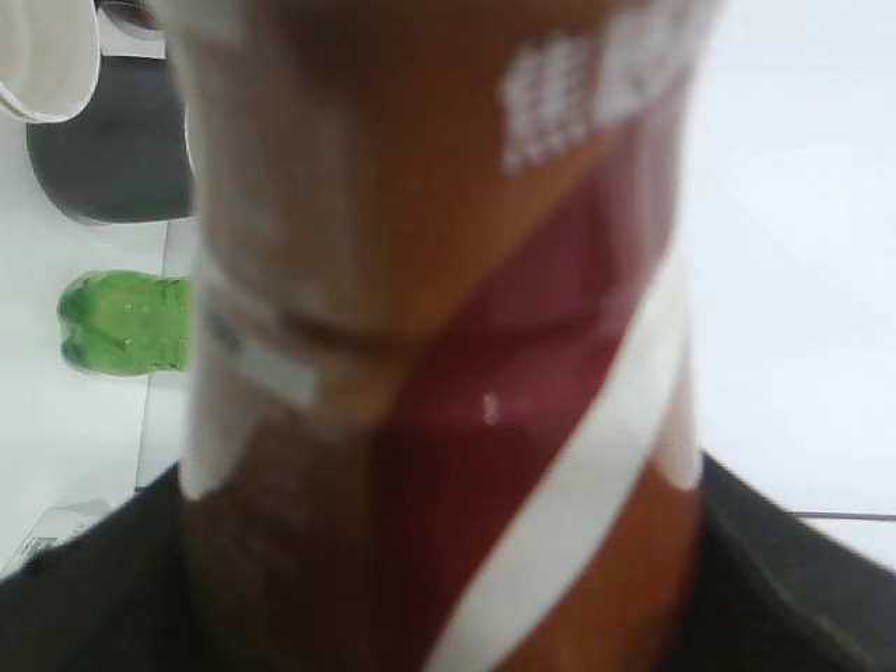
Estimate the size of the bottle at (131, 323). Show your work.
Actual span ≈ 6.6 cm
Endpoints: (60, 320), (186, 326)
Span in pixels = √((186 − 60)² + (326 − 320)²) = 126 px
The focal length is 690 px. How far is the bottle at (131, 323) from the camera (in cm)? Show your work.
Depth = focal length × actual span / span in pixels = 690 × 6.6 / 126 = 36.1 cm
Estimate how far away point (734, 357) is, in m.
0.534
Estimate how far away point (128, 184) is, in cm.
35.2
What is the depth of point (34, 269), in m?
0.354
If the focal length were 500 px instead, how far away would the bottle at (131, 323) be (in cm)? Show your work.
Depth = focal length × actual span / span in pixels = 500 × 6.6 / 126 = 26.2 cm
